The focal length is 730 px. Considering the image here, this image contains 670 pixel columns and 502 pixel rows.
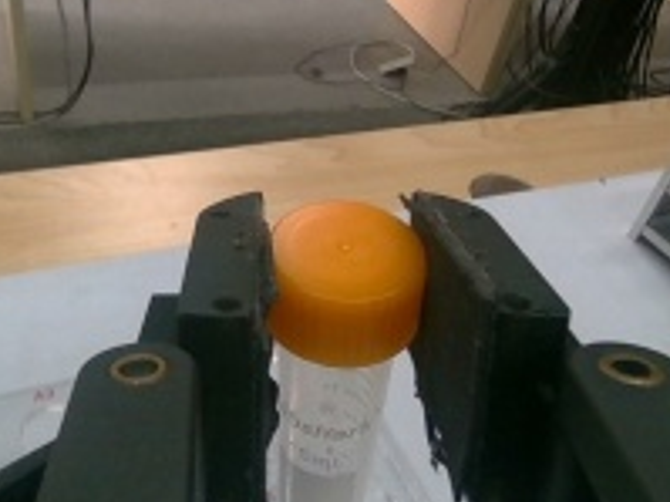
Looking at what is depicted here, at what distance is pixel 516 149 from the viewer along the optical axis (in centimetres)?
51.4

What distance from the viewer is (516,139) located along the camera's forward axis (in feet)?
1.72

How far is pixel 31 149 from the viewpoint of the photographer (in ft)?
4.75

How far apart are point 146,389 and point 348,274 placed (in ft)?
0.12

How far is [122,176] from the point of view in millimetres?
416

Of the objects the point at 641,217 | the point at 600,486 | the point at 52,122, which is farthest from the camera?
the point at 52,122

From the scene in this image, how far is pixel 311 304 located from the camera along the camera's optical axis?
0.313 feet

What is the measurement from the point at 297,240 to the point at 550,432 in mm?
41

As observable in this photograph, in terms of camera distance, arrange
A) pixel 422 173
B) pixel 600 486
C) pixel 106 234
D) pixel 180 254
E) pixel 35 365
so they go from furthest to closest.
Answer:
pixel 422 173 > pixel 106 234 > pixel 180 254 > pixel 35 365 > pixel 600 486

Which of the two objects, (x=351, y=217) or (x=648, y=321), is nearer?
(x=351, y=217)

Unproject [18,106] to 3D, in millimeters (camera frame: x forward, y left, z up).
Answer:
(1504, 680, 311)

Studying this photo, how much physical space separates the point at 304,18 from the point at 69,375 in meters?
1.98

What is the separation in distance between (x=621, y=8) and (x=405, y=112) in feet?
1.83

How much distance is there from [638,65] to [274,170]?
51.26 inches

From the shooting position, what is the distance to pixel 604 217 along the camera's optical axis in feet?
1.44

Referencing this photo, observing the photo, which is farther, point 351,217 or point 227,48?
point 227,48

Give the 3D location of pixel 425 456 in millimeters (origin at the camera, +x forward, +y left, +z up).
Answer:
(294, -35, -81)

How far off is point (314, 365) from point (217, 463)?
28mm

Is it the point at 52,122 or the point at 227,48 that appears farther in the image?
the point at 227,48

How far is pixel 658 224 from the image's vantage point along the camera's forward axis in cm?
41.4

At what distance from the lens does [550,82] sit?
5.088ft

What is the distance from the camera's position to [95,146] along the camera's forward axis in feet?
4.90

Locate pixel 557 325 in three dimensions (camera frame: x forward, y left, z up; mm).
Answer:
(76, -22, -7)
